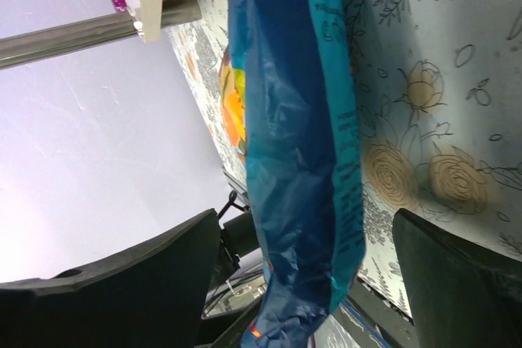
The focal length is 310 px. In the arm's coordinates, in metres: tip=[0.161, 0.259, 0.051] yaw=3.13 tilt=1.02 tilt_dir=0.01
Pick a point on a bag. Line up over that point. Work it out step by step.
Bag: at (288, 45)
Spot straight below the gripper: (382, 175)
Gap right in the image ≈ -0.017 m
Gap up in the image ≈ 0.076 m
Image right, in the arm's axes = (cos(yaw), sin(yaw)) = (cos(3.13), sin(3.13)) = (-1.000, 0.012)
Image up, in the arm's axes = (-sin(yaw), cos(yaw)) = (-0.012, -1.000)
Move = gap right · image right + gap up · image up = -0.017 · (-1.000, 0.012) + 0.076 · (-0.012, -1.000) = (0.016, -0.076) m
Goal = tip + move = (0.161, 0.259) + (0.016, -0.076) = (0.177, 0.183) m
Length of the move = √(0.016² + (-0.076)²) = 0.078 m
Lined up before moving (within 0.02 m)? 0.078 ≥ 0.02, so no
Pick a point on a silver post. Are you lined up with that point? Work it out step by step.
Silver post: at (34, 46)
Spot straight below the gripper: (382, 175)
Gap right in the image ≈ -0.290 m
Gap up in the image ≈ -0.013 m (measured in the arm's xy plane; from this camera angle, the point appears above the landing spot)
Image right, in the arm's axes = (cos(yaw), sin(yaw)) = (cos(3.13), sin(3.13)) = (-1.000, 0.012)
Image up, in the arm's axes = (-sin(yaw), cos(yaw)) = (-0.012, -1.000)
Move = gap right · image right + gap up · image up = -0.290 · (-1.000, 0.012) + (-0.013) · (-0.012, -1.000) = (0.290, 0.010) m
Goal = tip + move = (0.161, 0.259) + (0.290, 0.010) = (0.451, 0.269) m
Length of the move = √(0.290² + 0.010²) = 0.290 m
Lined up (within 0.02 m)? 0.290 ≥ 0.02, so no
